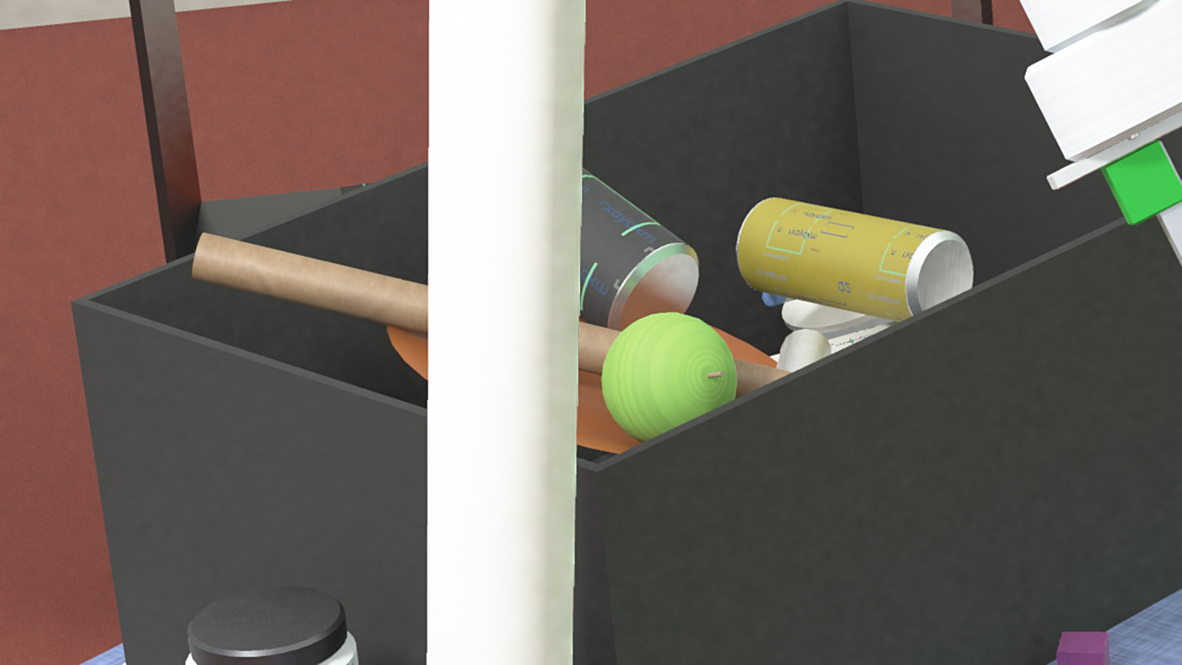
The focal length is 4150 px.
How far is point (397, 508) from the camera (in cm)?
202.4
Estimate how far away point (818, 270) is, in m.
2.247
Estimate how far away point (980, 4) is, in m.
3.517
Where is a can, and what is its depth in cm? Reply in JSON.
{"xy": [850, 259], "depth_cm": 223.0}
